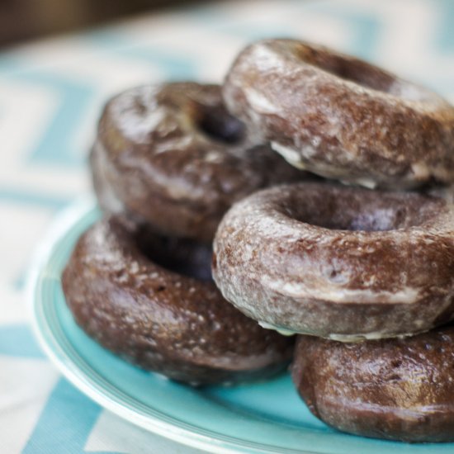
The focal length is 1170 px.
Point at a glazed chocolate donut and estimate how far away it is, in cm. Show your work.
Location: (165, 307)
Edge pixels: (73, 253), (274, 373)
Size in pixels = √((274 − 73)² + (373 − 253)²) = 234 px
Physical size ≈ 7.6 cm
Depth = focal length × physical size ÷ size in pixels = 1170 × 7.6 ÷ 234 = 38.0 cm
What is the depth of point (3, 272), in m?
0.472
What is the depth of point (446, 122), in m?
0.370
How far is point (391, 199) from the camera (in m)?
0.372
